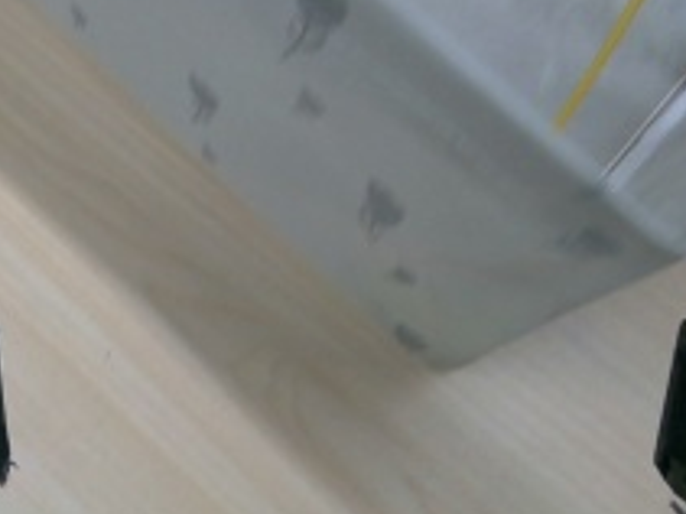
Going straight from the yellow stick at (629, 17) to the surface at (69, 304) covers 13.8 in.
Going straight from the surface at (73, 40) to the surface at (590, 512) covers 14.0 in.
Going straight from the surface at (294, 284) to the surface at (547, 112) covers 6.8 in.
